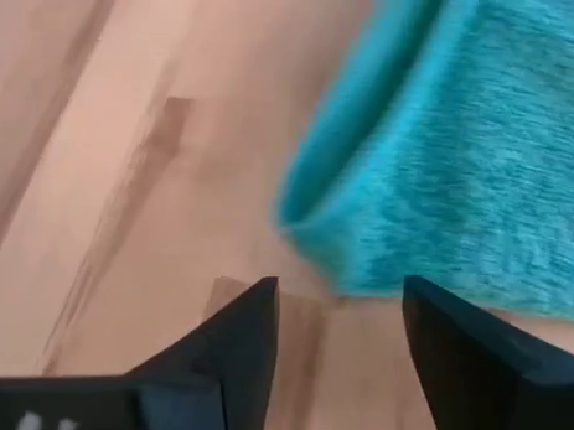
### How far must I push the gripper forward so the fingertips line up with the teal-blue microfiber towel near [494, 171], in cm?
2.6

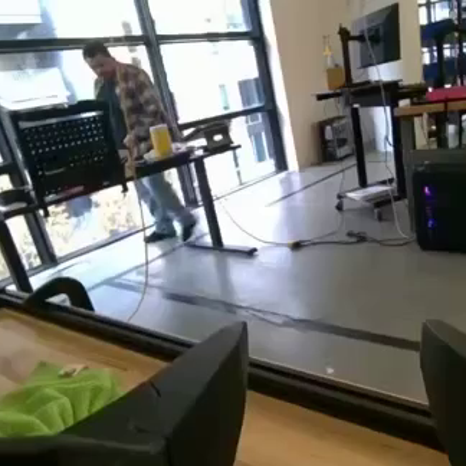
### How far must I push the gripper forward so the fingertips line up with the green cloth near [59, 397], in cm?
22.4

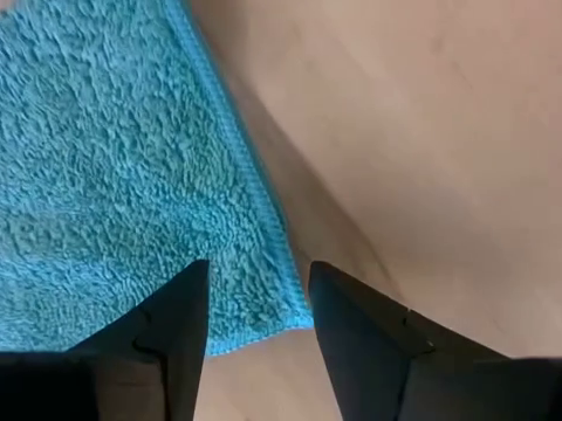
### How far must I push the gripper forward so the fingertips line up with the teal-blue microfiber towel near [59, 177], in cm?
4.0

